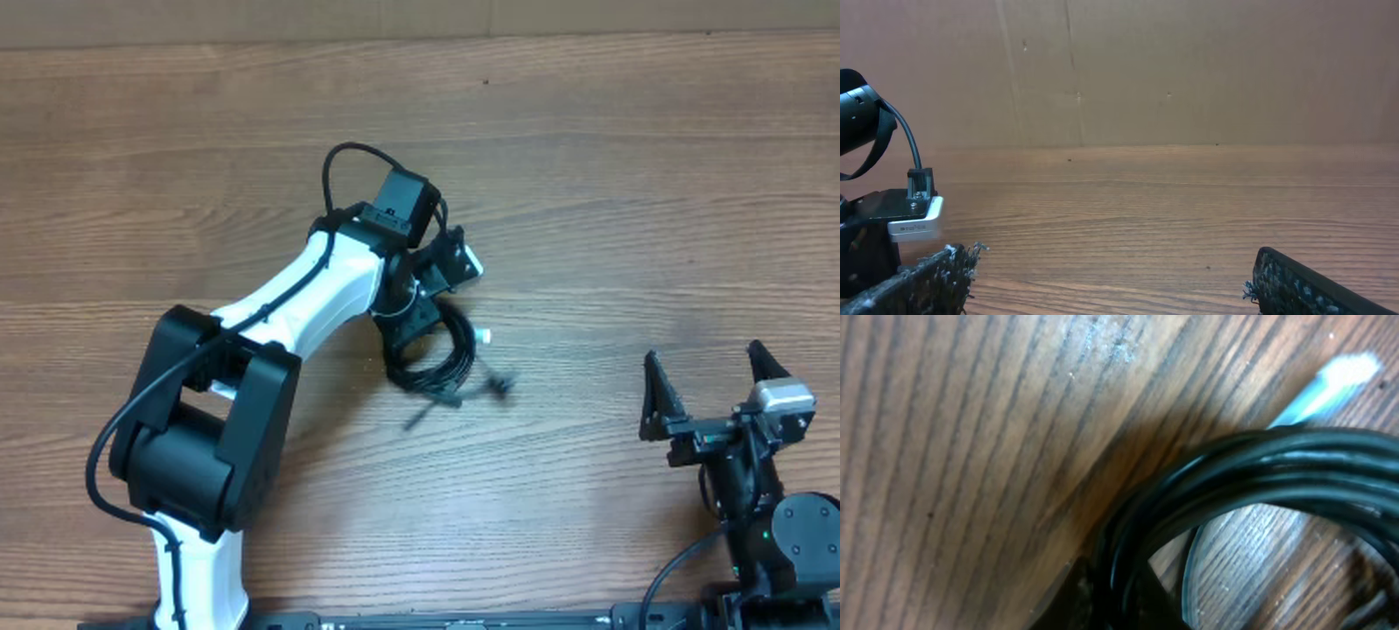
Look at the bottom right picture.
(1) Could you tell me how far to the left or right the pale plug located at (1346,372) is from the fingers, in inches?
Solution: 2.7 in right
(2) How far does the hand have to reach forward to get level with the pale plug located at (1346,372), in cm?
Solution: about 1.7 cm
